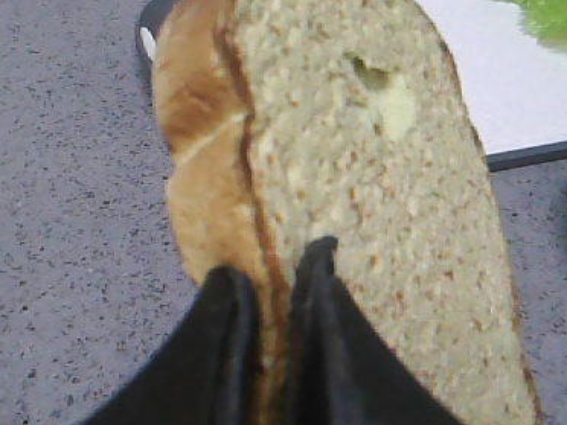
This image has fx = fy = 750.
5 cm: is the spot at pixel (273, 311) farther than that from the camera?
yes
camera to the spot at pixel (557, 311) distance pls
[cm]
The spot at pixel (557, 311) sits about 31.8 cm away.
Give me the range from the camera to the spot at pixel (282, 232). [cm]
Around 12.0 cm.
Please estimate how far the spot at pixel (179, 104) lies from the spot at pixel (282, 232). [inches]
approx 1.1 in
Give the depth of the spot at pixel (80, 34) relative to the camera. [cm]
45.8 cm, roughly.
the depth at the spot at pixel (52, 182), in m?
Roughly 0.367 m.
